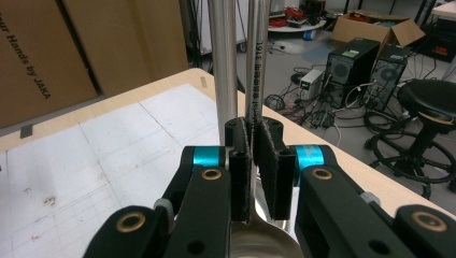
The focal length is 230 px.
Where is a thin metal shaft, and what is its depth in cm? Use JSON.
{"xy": [225, 71], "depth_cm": 17.7}
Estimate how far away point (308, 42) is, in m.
2.712
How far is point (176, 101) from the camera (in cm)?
53.9
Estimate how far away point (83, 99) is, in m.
1.737
